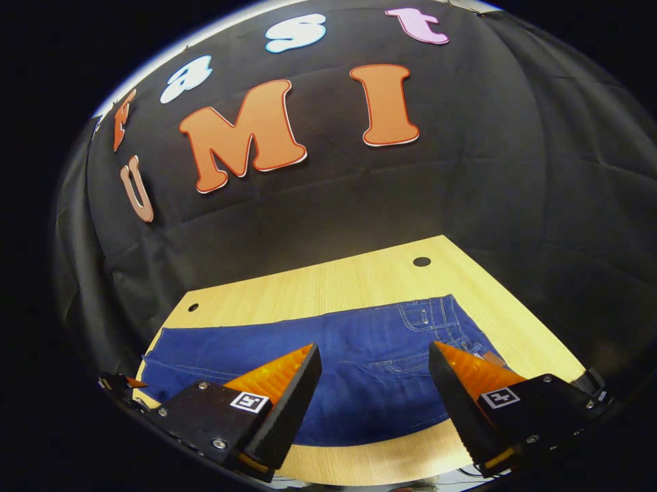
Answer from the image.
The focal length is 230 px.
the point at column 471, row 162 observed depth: 0.50 m
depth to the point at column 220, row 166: 0.51 m
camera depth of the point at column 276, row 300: 0.56 m
